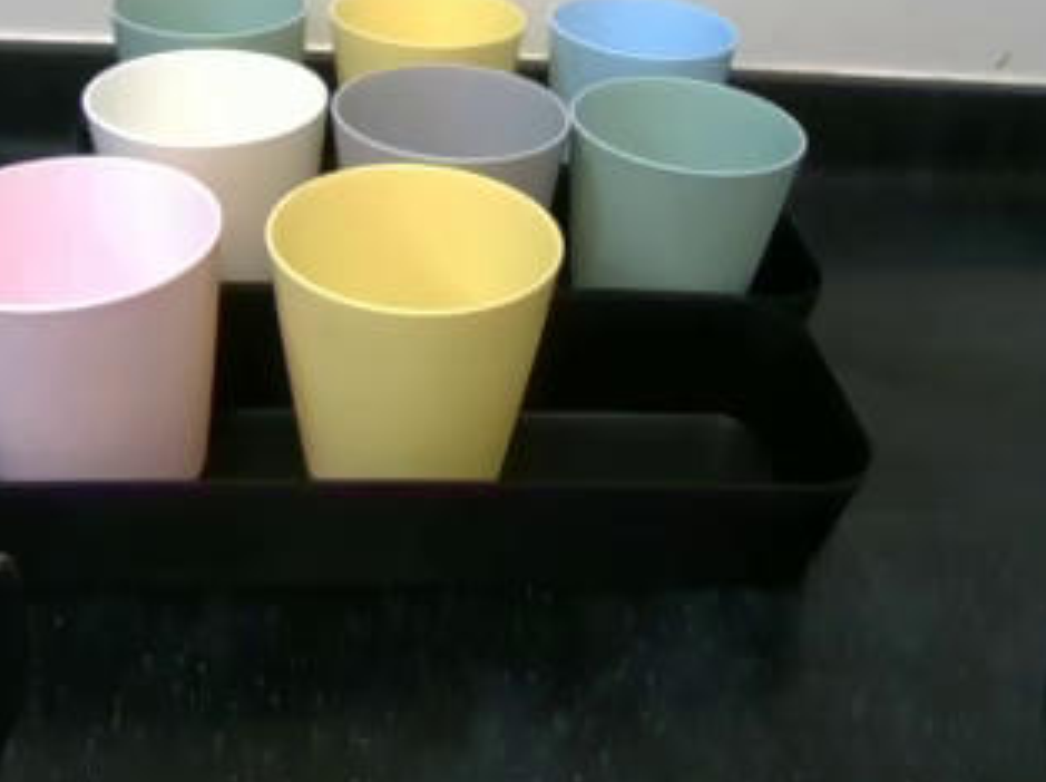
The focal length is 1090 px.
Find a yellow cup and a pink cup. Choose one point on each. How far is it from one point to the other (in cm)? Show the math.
Yellow cup: at (412, 319), depth ≈ 24.1 cm
Pink cup: at (65, 315), depth ≈ 23.5 cm
Offset in the image plane ≈ 7.5 cm
Depth offset = 24.1 - 23.5 = 0.6 cm
Total distance = √(offset in the image plane² + depth offset²) = √(7.5² + 0.6²) = 7.5 cm
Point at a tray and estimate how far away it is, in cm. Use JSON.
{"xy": [439, 533], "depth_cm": 27.4}
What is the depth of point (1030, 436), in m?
0.367
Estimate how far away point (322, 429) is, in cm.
27.7
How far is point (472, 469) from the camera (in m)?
0.283
